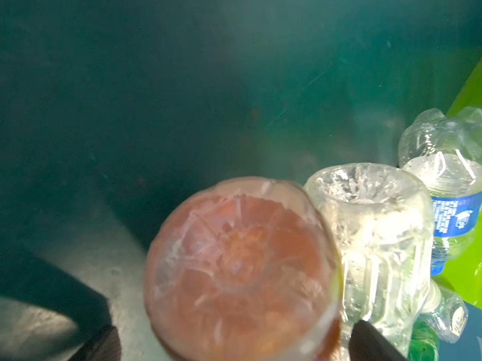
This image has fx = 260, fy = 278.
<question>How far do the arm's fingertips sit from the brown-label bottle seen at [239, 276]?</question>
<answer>4 cm</answer>
